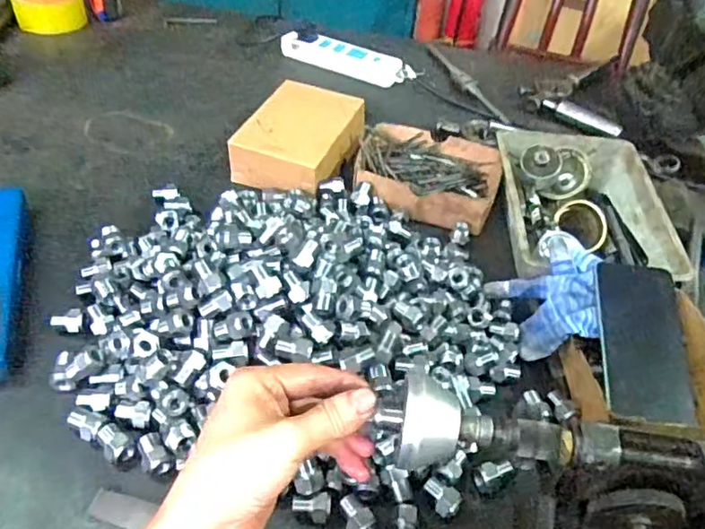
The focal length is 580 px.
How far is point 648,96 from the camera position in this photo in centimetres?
94.6

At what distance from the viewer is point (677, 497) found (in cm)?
32.6

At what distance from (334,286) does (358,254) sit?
0.081m

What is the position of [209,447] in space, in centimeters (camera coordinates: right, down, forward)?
(-7.1, 9.1, 28.8)

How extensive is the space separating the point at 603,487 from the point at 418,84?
73.6 cm

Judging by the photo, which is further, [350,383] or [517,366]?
[517,366]

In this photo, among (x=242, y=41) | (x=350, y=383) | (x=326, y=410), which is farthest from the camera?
(x=242, y=41)

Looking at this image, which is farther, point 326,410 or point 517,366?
point 517,366

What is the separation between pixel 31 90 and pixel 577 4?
1.499m

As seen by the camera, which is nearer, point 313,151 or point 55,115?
point 313,151

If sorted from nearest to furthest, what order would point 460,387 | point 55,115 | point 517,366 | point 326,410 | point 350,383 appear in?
point 326,410 → point 350,383 → point 460,387 → point 517,366 → point 55,115

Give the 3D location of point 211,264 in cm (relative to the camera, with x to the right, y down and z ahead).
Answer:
(-12.3, 0.0, 50.8)

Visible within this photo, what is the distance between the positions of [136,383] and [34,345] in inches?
4.60

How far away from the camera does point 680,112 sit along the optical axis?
913 mm

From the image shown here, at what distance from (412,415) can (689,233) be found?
22.90 inches

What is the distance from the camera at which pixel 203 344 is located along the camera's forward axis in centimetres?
49.2

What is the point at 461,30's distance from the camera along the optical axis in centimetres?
230.8

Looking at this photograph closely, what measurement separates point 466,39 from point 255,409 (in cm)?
227.7

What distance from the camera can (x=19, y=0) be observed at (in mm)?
976

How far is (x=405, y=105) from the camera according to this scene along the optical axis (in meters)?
0.933

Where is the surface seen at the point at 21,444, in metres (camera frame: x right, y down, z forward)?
(-0.261, 0.142, 0.459)

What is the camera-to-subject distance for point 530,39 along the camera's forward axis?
203.6 centimetres

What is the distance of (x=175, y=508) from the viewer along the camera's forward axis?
0.276 m
